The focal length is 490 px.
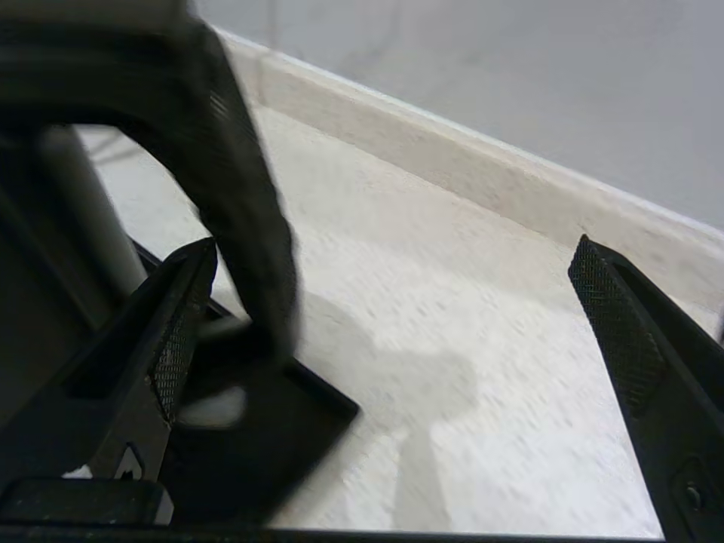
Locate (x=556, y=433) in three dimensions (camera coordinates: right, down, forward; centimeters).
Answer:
(9.8, 8.1, 24.3)

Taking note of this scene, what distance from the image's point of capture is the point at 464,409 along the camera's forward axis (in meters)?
0.252

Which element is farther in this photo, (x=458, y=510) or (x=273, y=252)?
(x=458, y=510)

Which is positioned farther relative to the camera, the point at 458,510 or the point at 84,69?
the point at 458,510

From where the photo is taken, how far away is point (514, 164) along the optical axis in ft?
1.082

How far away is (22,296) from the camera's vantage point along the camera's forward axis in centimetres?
12.7

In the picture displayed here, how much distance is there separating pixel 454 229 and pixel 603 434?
16.2 cm

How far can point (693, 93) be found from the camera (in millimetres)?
254

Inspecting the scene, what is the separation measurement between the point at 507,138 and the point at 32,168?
0.297m

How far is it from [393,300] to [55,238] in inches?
8.00

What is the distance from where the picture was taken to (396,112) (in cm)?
37.3

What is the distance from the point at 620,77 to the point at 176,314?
0.281 meters

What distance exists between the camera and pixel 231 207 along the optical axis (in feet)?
0.391

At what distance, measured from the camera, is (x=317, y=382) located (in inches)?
9.26

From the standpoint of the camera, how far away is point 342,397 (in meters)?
0.231

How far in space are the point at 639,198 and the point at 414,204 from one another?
0.148 m

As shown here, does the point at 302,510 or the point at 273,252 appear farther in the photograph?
the point at 302,510

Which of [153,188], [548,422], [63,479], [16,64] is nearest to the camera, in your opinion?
[63,479]

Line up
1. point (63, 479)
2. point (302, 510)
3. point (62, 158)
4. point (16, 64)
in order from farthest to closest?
point (302, 510)
point (62, 158)
point (16, 64)
point (63, 479)

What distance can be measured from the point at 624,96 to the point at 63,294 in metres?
0.295

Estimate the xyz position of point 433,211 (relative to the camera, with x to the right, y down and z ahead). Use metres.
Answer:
(0.052, -0.044, 0.359)

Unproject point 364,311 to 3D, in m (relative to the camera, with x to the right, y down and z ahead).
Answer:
(0.001, 0.024, 0.294)

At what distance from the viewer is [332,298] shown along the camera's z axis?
300mm
